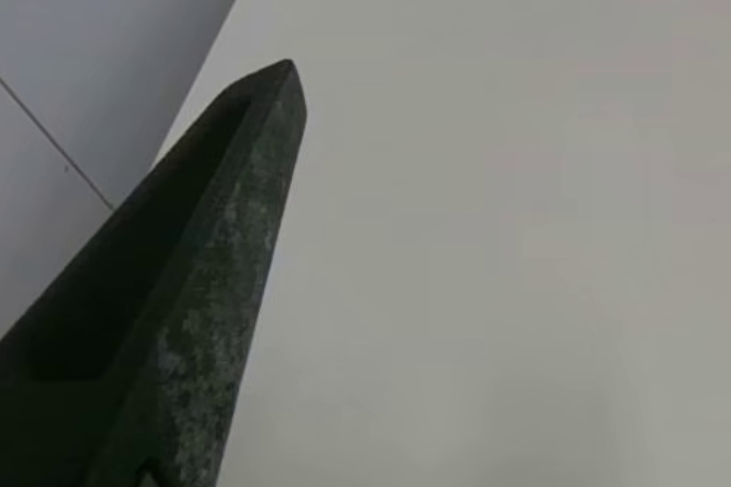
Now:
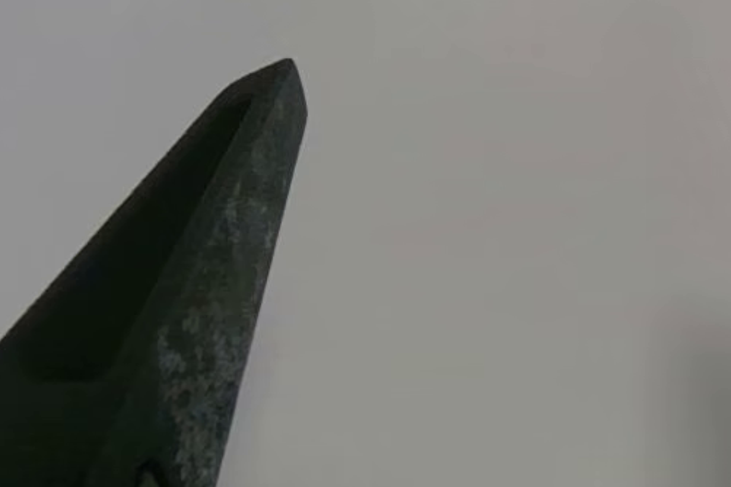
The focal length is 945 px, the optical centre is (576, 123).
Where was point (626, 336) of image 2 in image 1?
out of view
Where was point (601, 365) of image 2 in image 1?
[730, 449]
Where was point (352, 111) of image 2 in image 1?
[557, 211]
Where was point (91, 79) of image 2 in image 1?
[358, 148]
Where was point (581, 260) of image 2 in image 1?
[721, 365]
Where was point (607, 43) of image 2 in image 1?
out of view
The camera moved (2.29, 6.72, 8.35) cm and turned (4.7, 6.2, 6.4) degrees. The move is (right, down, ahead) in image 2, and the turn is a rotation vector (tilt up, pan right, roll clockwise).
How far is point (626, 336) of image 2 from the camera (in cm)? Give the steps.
Same point in image 1: out of view, so can't triangulate
Depth ≈ 19.9 cm
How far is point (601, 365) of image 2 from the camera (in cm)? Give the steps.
Same point in image 1: (730, 449)
Lens distortion: small
Corrected for the turn = (730, 449) rotated by (-4.7, -6.2, -6.4) degrees = (670, 519)
Shift in y = 519 − 365 = 154 px
Pixels from centre = 519 − 123 = 396 px
Depth = (focal length × move down − pixels from centre × move ahead) / shift = (945 × 6.72 − 396 × 8.35) / 154 = (6350.4 − 3306.6) / 154 = 3043.8 / 154 = 19.8 cm
